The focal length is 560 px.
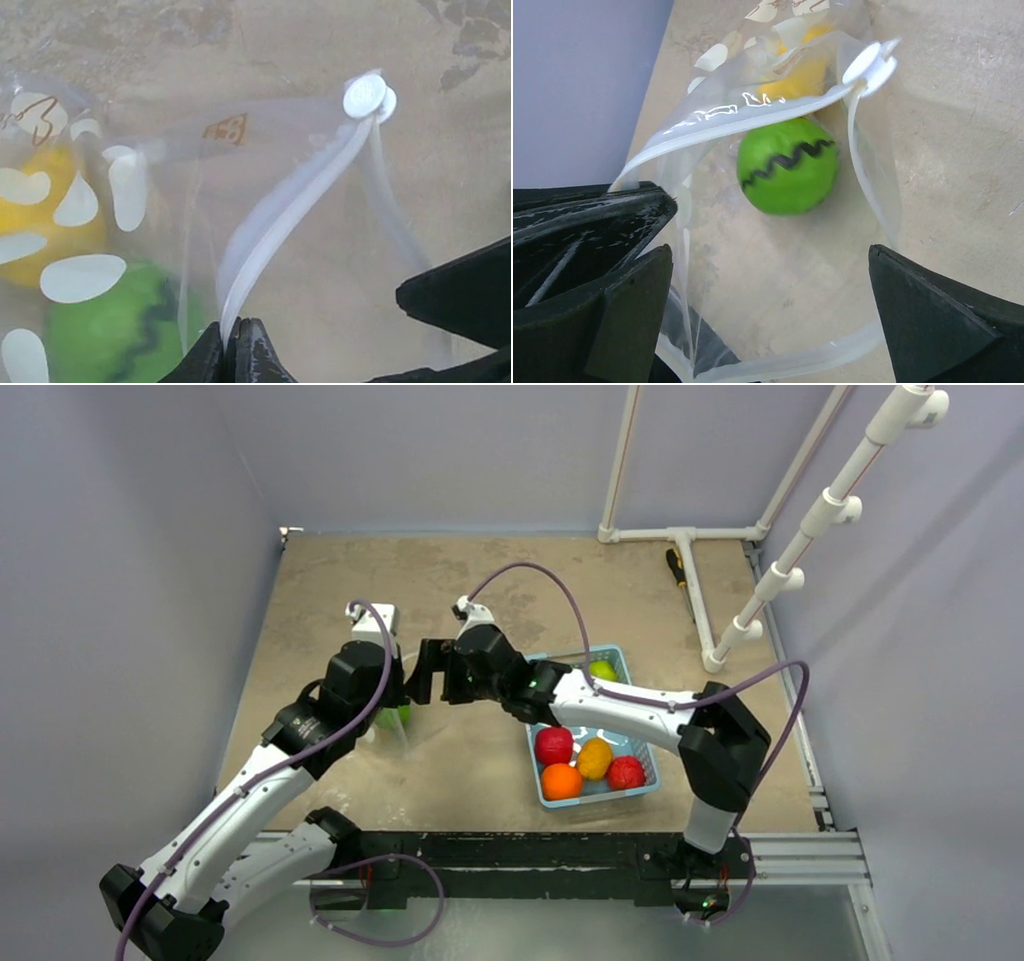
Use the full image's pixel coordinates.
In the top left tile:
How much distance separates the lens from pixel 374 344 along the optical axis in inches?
13.25

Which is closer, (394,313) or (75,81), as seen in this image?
(394,313)

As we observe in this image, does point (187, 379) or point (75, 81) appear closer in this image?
point (187, 379)

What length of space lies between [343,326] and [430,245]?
0.255ft

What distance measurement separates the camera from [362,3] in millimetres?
398

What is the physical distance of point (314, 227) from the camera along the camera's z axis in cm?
35.3

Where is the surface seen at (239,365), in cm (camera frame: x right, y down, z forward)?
(-0.3, 3.3, 10.4)

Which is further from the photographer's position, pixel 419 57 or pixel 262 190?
pixel 419 57

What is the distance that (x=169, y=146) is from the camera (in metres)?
0.360

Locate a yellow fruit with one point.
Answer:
(48, 216)

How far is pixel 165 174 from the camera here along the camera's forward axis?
353mm

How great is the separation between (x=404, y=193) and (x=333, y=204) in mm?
47

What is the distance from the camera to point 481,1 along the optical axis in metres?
0.405

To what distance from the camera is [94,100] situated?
14.43 inches

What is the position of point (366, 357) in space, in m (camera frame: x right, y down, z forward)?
(0.068, 0.101, 0.334)

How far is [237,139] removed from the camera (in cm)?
36.3

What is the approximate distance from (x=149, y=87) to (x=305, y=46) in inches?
4.24

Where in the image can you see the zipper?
(281,211)

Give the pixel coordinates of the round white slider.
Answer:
[369, 94]

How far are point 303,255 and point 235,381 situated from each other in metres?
0.252
